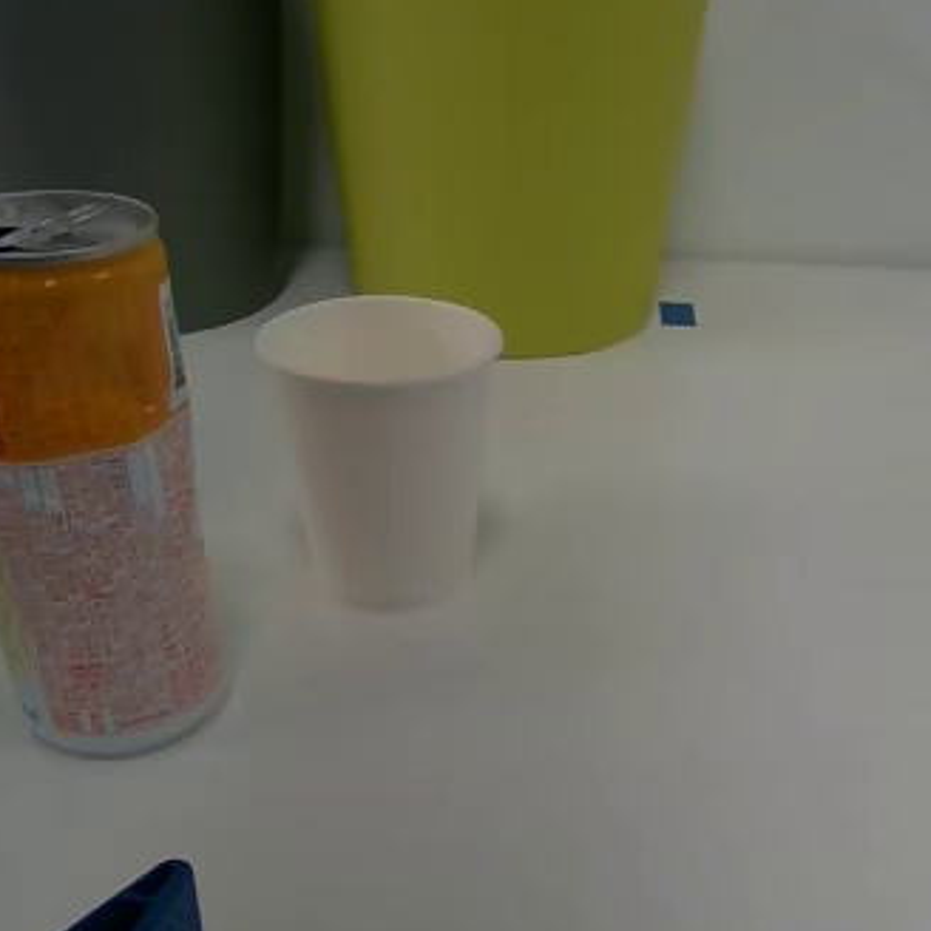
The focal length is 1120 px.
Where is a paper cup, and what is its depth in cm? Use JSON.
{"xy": [384, 427], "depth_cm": 30.8}
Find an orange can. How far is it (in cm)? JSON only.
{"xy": [58, 359], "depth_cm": 23.2}
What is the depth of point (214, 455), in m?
0.441
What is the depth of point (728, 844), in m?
0.278
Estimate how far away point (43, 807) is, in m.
0.275
